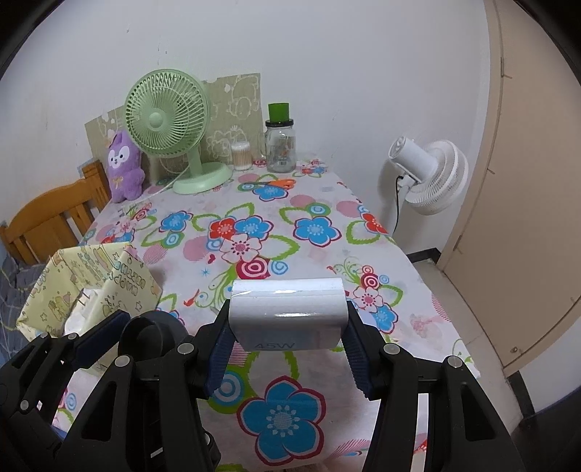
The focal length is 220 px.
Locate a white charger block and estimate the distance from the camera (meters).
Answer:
[289, 316], 0.097 meters

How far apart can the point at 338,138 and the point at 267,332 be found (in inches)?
28.56

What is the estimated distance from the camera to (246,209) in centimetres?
44.1

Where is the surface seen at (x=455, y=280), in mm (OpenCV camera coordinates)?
(1032, 193, 1098)

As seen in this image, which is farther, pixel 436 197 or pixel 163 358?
pixel 436 197

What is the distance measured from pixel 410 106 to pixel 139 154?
925mm

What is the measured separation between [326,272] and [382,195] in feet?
2.285

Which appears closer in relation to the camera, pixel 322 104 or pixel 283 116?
pixel 283 116

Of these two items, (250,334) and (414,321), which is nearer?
(250,334)

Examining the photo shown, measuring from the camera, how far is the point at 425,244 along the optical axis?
3.807 ft

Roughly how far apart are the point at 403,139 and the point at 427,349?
2.029ft

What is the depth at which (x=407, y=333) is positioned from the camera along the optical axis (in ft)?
0.749

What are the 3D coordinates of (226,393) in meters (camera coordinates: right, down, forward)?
(-0.064, 0.148, 0.188)

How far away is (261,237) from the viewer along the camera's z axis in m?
0.372

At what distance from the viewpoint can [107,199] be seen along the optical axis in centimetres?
56.1

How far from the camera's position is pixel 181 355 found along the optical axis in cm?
7.0

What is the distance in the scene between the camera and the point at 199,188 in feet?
1.689

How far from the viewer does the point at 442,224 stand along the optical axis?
1.070 meters
